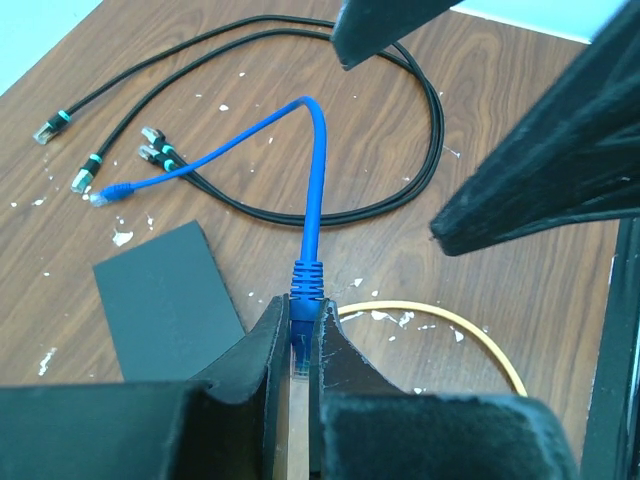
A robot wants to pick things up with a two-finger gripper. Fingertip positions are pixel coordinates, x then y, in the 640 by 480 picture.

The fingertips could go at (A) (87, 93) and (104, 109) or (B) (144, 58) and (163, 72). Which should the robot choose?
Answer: A

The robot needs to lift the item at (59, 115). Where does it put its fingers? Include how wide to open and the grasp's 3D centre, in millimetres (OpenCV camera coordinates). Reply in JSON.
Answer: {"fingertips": [[42, 123], [92, 118]], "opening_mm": 58, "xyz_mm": [-301, -142, 448]}

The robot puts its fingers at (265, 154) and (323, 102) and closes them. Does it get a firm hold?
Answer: No

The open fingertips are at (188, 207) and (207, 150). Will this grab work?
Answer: Yes

